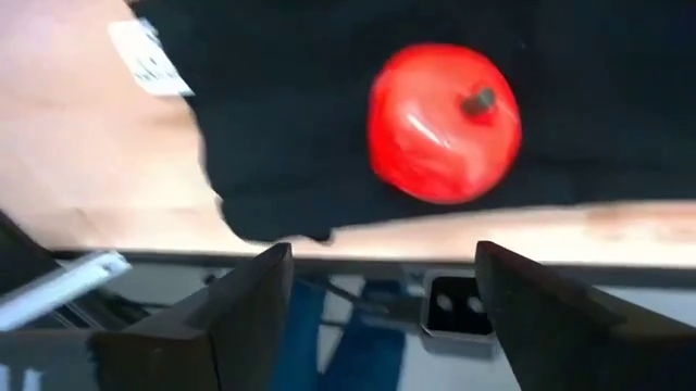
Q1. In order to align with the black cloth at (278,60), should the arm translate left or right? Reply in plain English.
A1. The side of the gripper that the black cloth at (278,60) is on is the left.

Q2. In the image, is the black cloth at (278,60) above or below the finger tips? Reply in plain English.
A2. In the image, the black cloth at (278,60) is above the finger tips.

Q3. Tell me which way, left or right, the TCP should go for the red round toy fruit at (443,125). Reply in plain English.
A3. To center on the red round toy fruit at (443,125), the arm must translate right.

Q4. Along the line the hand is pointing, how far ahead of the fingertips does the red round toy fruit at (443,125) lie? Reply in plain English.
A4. Looking down the gripper's axis, the fingertips are behind the red round toy fruit at (443,125) by 0.9 inches.

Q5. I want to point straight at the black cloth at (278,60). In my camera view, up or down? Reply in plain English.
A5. In the wrist camera image, pointing straight at the black cloth at (278,60) requires the gripper to move up.

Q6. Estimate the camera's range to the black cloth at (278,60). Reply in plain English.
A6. Seen from the camera, the black cloth at (278,60) lies at a depth of 6.3 inches.

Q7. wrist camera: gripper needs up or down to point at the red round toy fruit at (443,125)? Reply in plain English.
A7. From the wrist cam's viewpoint, getting the tool on the red round toy fruit at (443,125) means going up.

